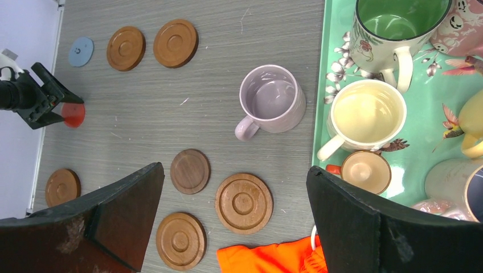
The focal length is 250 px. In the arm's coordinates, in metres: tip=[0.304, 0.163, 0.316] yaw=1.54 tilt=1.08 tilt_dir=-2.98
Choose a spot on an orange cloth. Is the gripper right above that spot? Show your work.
Orange cloth: pixel (289, 257)
Where the gripper would land: (294, 177)
Error right in the image ≈ -0.013 m
Error up in the image ≈ -0.132 m
Image right, in the arm's axes = (cos(yaw), sin(yaw)) = (cos(1.54), sin(1.54)) = (0.031, 1.000)
Image up, in the arm's axes = (-sin(yaw), cos(yaw)) = (-1.000, 0.031)
Move = error right × image right + error up × image up = -0.013 × (0.031, 1.000) + (-0.132) × (-1.000, 0.031) = (0.132, -0.017) m
Target = tip + move = (0.304, 0.163) + (0.132, -0.017) = (0.436, 0.146) m
Length of the move = √(0.132² + (-0.017)²) = 0.133 m
Lined up (within 0.02 m)? 0.133 ≥ 0.02, so no
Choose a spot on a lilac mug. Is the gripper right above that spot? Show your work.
Lilac mug: pixel (272, 96)
Where the gripper would land: (294, 177)
Error right in the image ≈ -0.032 m
Error up in the image ≈ 0.147 m
Image right, in the arm's axes = (cos(yaw), sin(yaw)) = (cos(1.54), sin(1.54)) = (0.031, 1.000)
Image up, in the arm's axes = (-sin(yaw), cos(yaw)) = (-1.000, 0.031)
Move = error right × image right + error up × image up = -0.032 × (0.031, 1.000) + 0.147 × (-1.000, 0.031) = (-0.148, -0.027) m
Target = tip + move = (0.304, 0.163) + (-0.148, -0.027) = (0.156, 0.136) m
Length of the move = √((-0.148)² + (-0.027)²) = 0.150 m
Lined up (within 0.02 m)? 0.150 ≥ 0.02, so no
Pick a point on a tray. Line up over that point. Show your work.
Tray: pixel (437, 89)
Where the gripper would land: (294, 177)
Error right in the image ≈ 0.222 m
Error up in the image ≈ 0.130 m
Image right, in the arm's axes = (cos(yaw), sin(yaw)) = (cos(1.54), sin(1.54)) = (0.031, 1.000)
Image up, in the arm's axes = (-sin(yaw), cos(yaw)) = (-1.000, 0.031)
Move = error right × image right + error up × image up = 0.222 × (0.031, 1.000) + 0.130 × (-1.000, 0.031) = (-0.123, 0.226) m
Target = tip + move = (0.304, 0.163) + (-0.123, 0.226) = (0.181, 0.389) m
Length of the move = √((-0.123)² + 0.226²) = 0.257 m
Lined up before the move (within 0.02 m)? 0.257 ≥ 0.02, so no
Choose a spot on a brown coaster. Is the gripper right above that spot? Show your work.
Brown coaster: pixel (244, 203)
Where the gripper would land: (294, 177)
Error right in the image ≈ -0.092 m
Error up in the image ≈ -0.046 m
Image right, in the arm's axes = (cos(yaw), sin(yaw)) = (cos(1.54), sin(1.54)) = (0.031, 1.000)
Image up, in the arm's axes = (-sin(yaw), cos(yaw)) = (-1.000, 0.031)
Move = error right × image right + error up × image up = -0.092 × (0.031, 1.000) + (-0.046) × (-1.000, 0.031) = (0.043, -0.093) m
Target = tip + move = (0.304, 0.163) + (0.043, -0.093) = (0.347, 0.070) m
Length of the move = √(0.043² + (-0.093)²) = 0.102 m
Lined up (within 0.02 m)? 0.102 ≥ 0.02, so no
